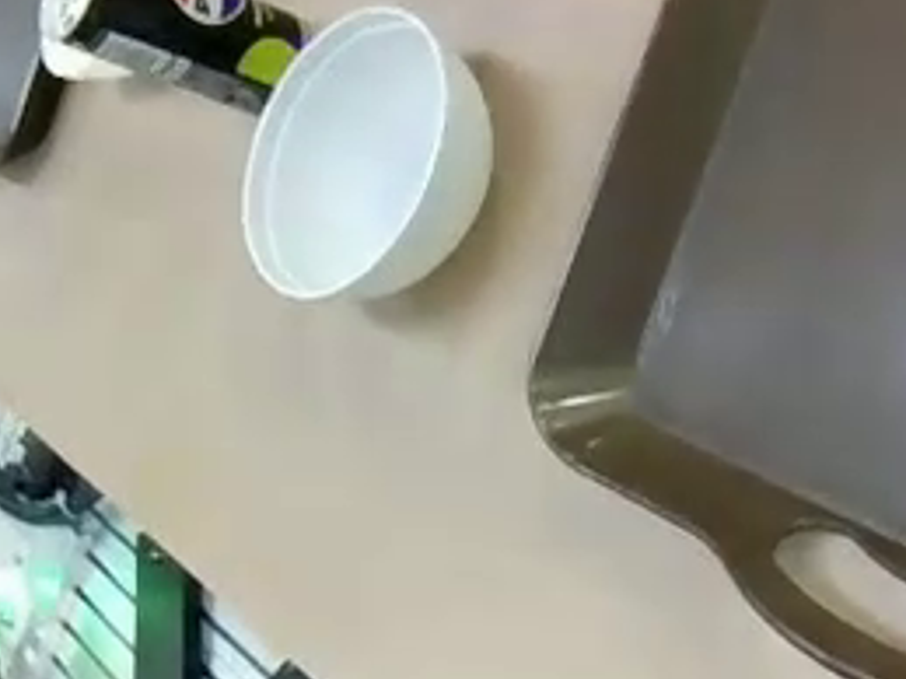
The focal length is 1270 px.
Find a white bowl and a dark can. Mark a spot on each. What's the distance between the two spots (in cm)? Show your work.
White bowl: pixel (376, 141), depth: about 51.3 cm
Dark can: pixel (141, 12), depth: about 51.5 cm
Offset in the image plane: about 11.7 cm
Depth offset = 51.5 - 51.3 = 0.2 cm
Total distance = sqrt(offset in the image plane^2 + depth offset^2) = sqrt(11.7^2 + 0.2^2) = 11.7 cm
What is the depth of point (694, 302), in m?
0.39
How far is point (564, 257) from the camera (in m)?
0.43
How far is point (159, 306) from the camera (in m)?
0.64
